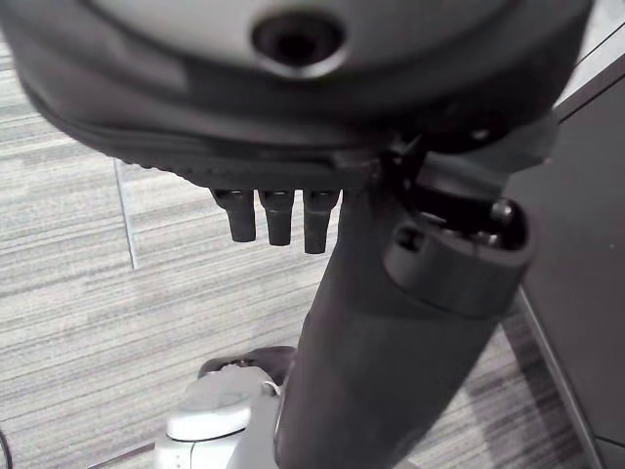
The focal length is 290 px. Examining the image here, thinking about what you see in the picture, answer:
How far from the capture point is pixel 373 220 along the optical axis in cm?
7.5

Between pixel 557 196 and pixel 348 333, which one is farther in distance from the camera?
pixel 557 196

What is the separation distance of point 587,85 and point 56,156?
2.975 ft

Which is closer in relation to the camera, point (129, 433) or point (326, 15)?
point (326, 15)

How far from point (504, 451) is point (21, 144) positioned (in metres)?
1.232

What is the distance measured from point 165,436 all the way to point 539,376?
767 mm

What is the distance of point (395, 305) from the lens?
7.6 cm

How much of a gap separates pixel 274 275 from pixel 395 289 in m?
0.566

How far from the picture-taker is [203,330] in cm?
58.3

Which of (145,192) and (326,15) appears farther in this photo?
(145,192)

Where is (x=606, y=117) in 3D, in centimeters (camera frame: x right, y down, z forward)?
(27.4, -11.7, 27.1)

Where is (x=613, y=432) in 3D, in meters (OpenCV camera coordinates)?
(0.365, 0.231, 0.346)

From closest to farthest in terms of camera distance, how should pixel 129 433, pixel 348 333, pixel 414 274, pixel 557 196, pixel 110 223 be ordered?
1. pixel 414 274
2. pixel 348 333
3. pixel 557 196
4. pixel 129 433
5. pixel 110 223

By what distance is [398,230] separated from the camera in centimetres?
6.7

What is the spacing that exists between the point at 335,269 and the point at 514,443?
30.90 inches

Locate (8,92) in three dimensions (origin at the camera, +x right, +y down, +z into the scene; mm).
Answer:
(-717, -353, 675)

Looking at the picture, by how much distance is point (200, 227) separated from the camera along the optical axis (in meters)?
0.639

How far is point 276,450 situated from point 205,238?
0.525 metres

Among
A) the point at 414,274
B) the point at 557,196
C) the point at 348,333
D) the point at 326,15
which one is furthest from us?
the point at 557,196

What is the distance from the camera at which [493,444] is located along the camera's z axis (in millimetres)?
609

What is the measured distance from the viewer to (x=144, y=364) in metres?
0.553

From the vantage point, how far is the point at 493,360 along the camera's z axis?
65.6 centimetres

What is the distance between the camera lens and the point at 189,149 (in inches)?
2.43
